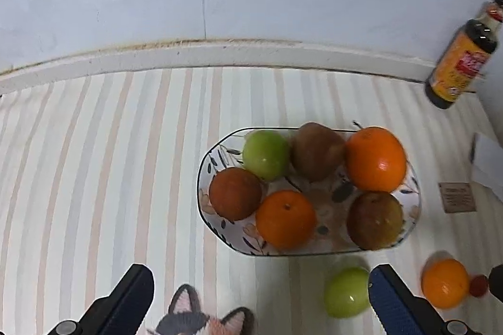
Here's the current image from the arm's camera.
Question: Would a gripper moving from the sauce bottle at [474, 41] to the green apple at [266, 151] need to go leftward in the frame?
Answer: yes

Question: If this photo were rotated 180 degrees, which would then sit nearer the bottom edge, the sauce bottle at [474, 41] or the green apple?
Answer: the sauce bottle

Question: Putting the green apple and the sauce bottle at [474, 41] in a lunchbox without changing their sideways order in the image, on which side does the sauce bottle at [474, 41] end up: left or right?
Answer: right

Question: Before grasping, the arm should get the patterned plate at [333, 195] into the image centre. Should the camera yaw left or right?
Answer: right

